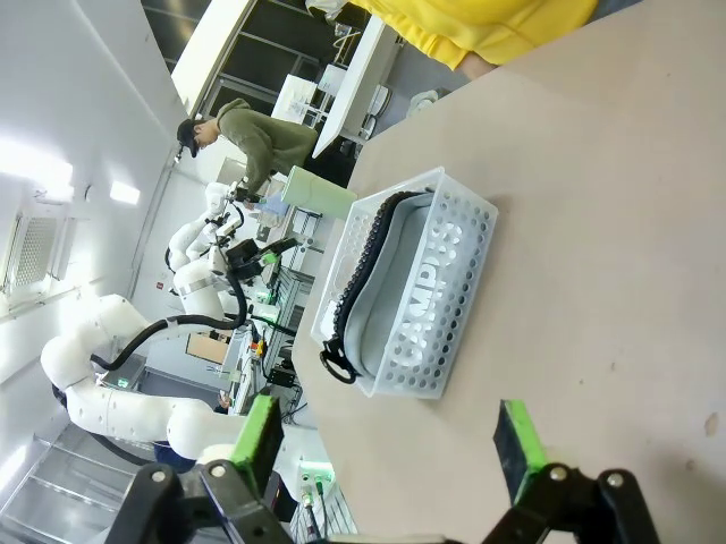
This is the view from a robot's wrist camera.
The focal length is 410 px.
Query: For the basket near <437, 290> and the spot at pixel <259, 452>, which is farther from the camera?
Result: the basket near <437, 290>
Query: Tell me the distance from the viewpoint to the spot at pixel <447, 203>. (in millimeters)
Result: 354 millimeters
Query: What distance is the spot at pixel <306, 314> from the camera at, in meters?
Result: 0.998 meters
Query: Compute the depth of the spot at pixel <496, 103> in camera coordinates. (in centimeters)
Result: 44.3 centimeters
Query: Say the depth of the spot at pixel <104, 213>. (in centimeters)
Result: 340.2 centimeters
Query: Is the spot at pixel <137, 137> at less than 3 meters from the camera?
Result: no
